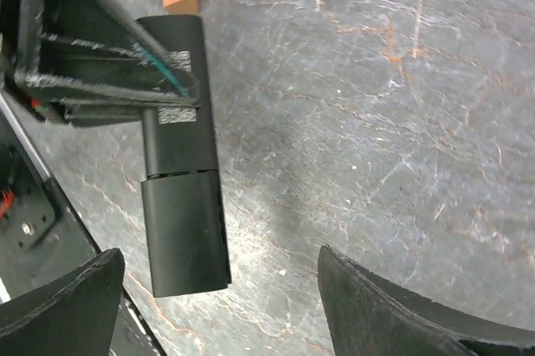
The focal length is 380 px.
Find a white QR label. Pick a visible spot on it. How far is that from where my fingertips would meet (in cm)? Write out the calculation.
Where the fingertips would meet: pixel (219, 255), depth: about 14.9 cm
White QR label: pixel (171, 114), depth: about 20.2 cm
Ahead = object depth - fingertip depth = 20.2 - 14.9 = 5.3 cm
Right of the fingertips: about -2.6 cm
Down from the fingertips: about -6.9 cm
Distance = sqrt(ahead^2 + right^2 + down^2) = sqrt(5.3^2 + (-2.6)^2 + (-6.9)^2) = 9.1 cm
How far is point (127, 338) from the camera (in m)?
0.343
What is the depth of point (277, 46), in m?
0.325
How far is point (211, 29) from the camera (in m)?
0.354
